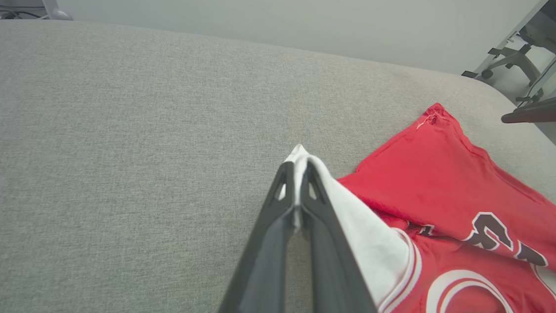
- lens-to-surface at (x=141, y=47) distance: 298 millimeters.
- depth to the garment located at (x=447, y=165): 292 millimeters.
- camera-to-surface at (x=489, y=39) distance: 629 millimeters.
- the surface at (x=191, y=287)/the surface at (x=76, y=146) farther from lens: The surface at (x=76, y=146).
